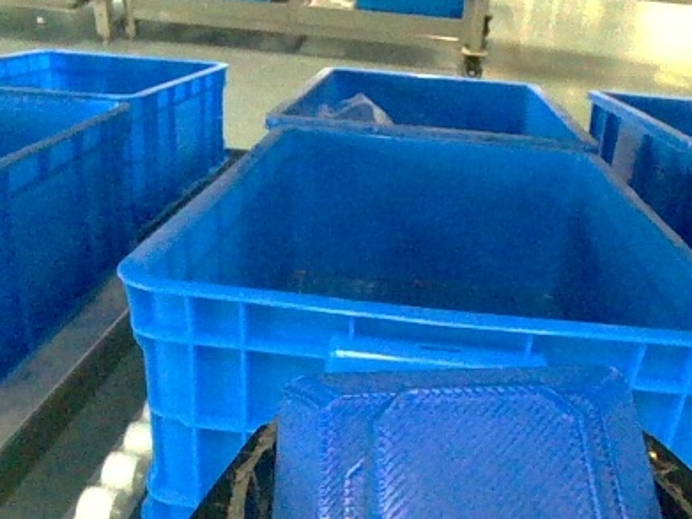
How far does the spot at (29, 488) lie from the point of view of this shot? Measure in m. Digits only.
0.475
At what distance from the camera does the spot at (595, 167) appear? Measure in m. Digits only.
0.672
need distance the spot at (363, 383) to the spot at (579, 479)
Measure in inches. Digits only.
1.0
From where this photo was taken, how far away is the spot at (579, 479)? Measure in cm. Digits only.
7.2
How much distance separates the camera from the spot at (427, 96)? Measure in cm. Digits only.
113.5
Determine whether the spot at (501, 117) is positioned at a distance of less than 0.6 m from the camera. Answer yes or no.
no
